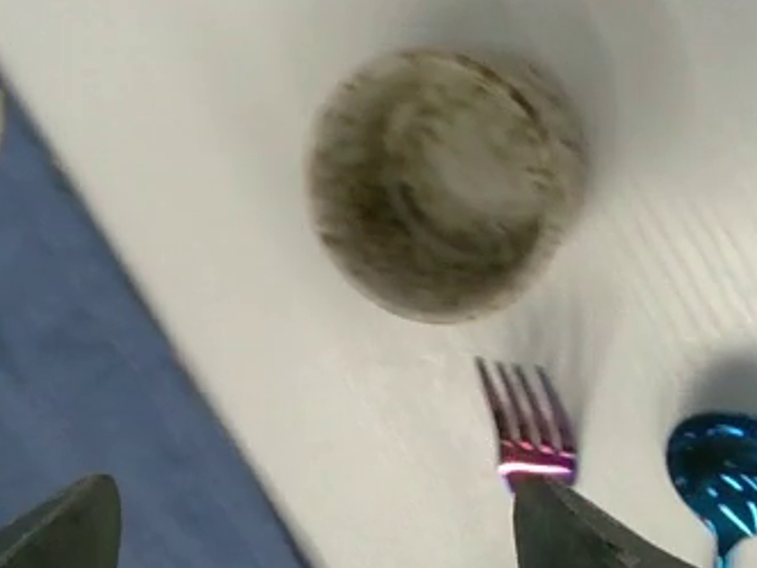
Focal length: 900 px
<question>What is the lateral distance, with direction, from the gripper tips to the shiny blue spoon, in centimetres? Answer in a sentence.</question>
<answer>Laterally, the shiny blue spoon lies away from the gripper tips by 11.4 cm to the right.</answer>
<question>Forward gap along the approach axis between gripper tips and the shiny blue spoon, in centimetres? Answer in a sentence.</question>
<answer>Depth-wise, along the approach, the shiny blue spoon lies in front of the fingers by 5.0 cm.</answer>
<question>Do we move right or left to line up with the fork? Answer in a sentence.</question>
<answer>With the gripper as reference, the fork sits to the right.</answer>
